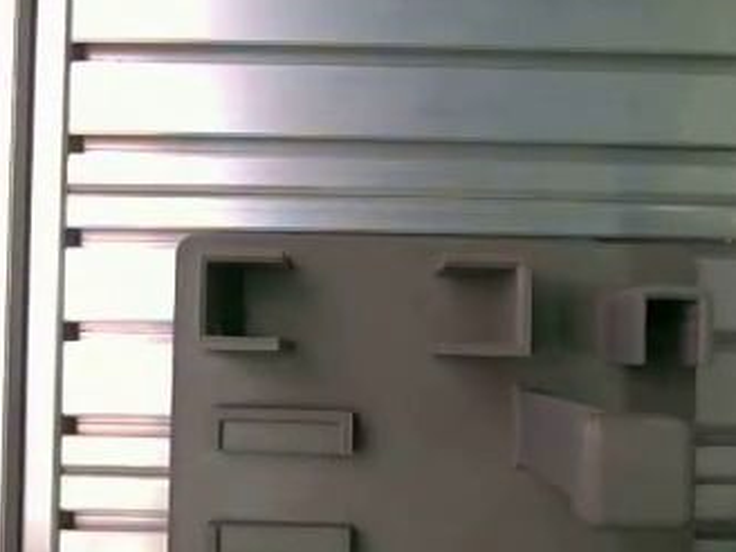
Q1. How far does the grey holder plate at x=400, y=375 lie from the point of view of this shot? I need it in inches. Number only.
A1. 14.4

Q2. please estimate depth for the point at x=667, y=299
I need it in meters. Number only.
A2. 0.336

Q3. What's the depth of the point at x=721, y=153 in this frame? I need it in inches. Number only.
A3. 15.1

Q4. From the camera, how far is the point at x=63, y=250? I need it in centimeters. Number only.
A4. 37.7

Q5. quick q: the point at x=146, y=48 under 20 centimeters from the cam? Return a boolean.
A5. false

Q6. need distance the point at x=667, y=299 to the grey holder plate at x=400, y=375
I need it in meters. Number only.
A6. 0.109

